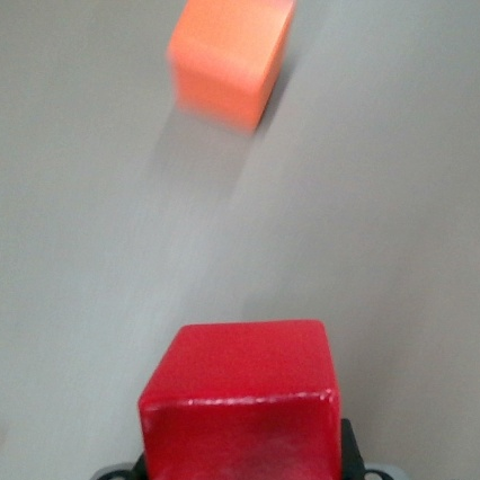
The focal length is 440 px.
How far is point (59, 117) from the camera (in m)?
0.239
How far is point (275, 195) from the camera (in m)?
0.250
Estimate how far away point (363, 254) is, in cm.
25.2
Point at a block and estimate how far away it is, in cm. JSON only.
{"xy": [240, 397], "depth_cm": 10.6}
